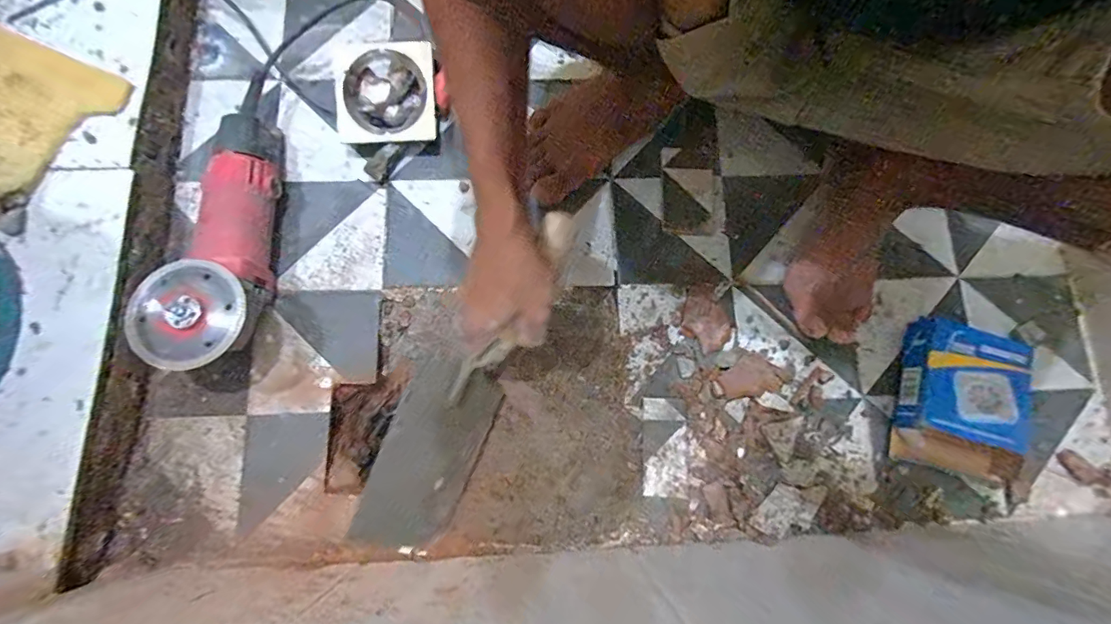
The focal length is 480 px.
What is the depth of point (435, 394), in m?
0.427
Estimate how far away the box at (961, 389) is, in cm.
48.1
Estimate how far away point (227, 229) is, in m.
0.427
